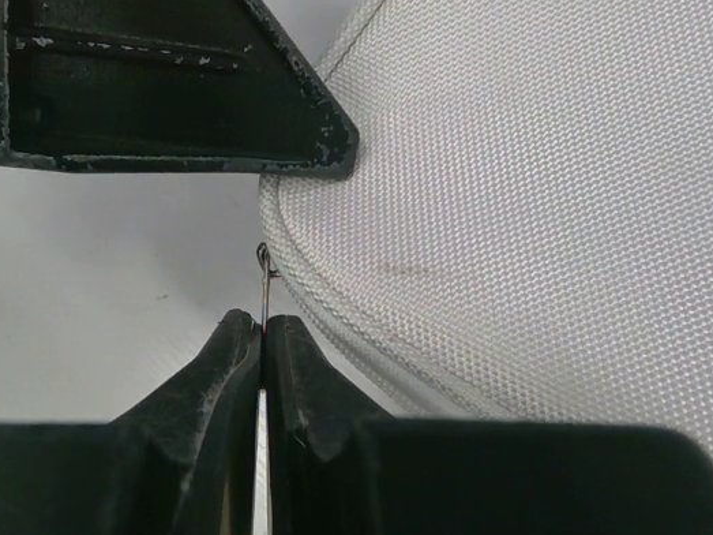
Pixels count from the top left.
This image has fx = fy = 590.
distance from camera to the surface at (221, 17) (meters): 0.118
closer one (the surface at (348, 135), the surface at (246, 0)): surface at (246, 0)
the surface at (693, 214) distance from viewpoint (meters): 0.142
nearest pick (the surface at (203, 384), the surface at (38, 283)): surface at (203, 384)
line length the surface at (291, 130) to the surface at (348, 135) (meters): 0.014
depth at the surface at (291, 130) (meters): 0.136
estimated 3D distance, the surface at (38, 283) to the surface at (693, 214) (meters): 0.248
